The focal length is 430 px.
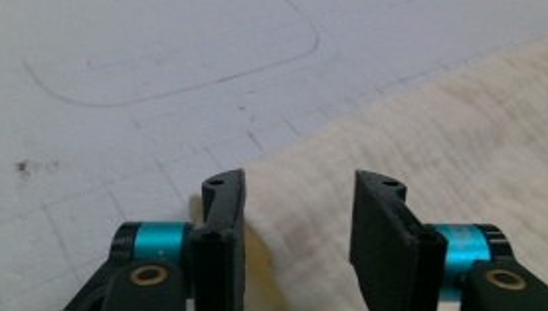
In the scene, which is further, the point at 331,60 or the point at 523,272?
the point at 331,60

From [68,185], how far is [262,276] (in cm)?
7.0

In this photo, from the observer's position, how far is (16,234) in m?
0.122

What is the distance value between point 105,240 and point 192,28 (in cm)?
12.3

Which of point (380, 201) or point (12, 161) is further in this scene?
point (12, 161)

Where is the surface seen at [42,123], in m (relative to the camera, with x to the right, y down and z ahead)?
(-0.083, -0.011, 0.151)

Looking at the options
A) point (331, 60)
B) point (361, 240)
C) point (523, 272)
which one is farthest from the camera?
point (331, 60)

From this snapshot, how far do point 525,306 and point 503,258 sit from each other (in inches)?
0.62

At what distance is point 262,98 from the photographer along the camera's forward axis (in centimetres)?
19.2

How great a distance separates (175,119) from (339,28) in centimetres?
12.4

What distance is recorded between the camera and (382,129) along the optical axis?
0.184 metres

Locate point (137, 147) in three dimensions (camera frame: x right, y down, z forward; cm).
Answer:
(-5.0, -0.3, 15.5)

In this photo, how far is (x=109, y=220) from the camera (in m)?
0.133

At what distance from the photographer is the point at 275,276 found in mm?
127

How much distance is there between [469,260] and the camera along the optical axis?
0.251 feet

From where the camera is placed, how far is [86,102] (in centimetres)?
16.4

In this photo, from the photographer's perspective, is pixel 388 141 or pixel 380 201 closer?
pixel 380 201

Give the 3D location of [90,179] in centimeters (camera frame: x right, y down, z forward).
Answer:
(-6.1, 0.8, 14.1)

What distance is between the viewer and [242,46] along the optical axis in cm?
21.4

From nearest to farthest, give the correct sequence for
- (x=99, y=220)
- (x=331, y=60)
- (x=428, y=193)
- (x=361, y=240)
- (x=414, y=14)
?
1. (x=361, y=240)
2. (x=99, y=220)
3. (x=428, y=193)
4. (x=331, y=60)
5. (x=414, y=14)

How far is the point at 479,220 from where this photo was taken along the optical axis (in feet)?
0.567

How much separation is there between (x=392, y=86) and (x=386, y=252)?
15.6 centimetres

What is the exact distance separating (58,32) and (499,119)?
0.208 m
